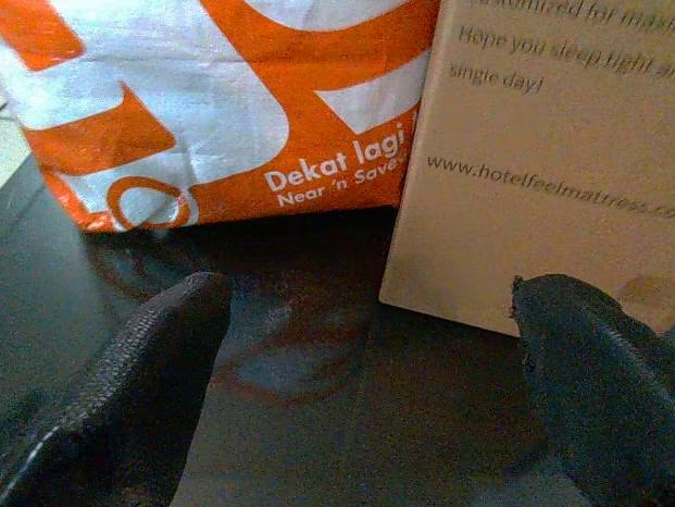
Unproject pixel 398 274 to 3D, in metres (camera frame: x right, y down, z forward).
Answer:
(0.038, 0.013, 0.273)

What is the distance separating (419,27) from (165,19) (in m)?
0.135

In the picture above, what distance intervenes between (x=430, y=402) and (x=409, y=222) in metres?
0.104

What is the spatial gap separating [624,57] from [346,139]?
0.158m

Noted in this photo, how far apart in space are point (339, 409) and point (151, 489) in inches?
7.46

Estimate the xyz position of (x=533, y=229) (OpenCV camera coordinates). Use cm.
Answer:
(9.8, -1.2, 21.9)

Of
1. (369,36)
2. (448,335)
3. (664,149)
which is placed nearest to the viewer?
(664,149)

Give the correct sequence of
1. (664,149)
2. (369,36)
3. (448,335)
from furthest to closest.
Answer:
(448,335) > (369,36) > (664,149)

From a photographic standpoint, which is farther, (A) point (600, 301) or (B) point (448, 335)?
(B) point (448, 335)

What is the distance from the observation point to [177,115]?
0.254 metres

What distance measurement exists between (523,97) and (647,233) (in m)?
0.093

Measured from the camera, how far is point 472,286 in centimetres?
26.0

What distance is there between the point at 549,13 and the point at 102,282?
301 millimetres

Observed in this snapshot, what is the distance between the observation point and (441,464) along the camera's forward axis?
230 millimetres

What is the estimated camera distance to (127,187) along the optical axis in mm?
287

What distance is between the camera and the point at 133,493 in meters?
0.064

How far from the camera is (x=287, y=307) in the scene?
29.2 centimetres

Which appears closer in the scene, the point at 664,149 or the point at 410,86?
the point at 664,149

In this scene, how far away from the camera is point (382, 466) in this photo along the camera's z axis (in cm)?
22.7

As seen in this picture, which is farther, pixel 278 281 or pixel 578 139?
pixel 278 281

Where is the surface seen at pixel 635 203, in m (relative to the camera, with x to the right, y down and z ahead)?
(0.134, -0.022, 0.195)

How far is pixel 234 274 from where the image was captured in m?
0.309

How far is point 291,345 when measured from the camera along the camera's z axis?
0.898ft
